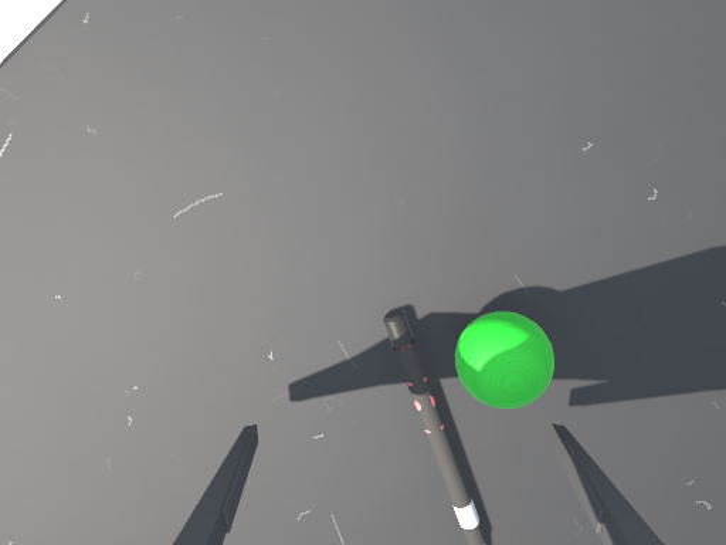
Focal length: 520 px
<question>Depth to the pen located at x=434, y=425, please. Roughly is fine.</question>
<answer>Its depth is about 17 centimetres.</answer>
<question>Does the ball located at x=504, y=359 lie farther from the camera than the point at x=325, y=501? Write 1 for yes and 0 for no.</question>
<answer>0</answer>
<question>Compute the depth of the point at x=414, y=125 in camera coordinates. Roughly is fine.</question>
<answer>Its depth is about 15 centimetres.</answer>
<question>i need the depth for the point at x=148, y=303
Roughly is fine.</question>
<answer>17 centimetres from the camera.</answer>
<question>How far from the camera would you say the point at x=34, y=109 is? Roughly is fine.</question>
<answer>It's roughly 15 centimetres from the lens.</answer>
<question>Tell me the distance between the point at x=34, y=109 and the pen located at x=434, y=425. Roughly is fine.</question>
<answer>approx 16 centimetres</answer>
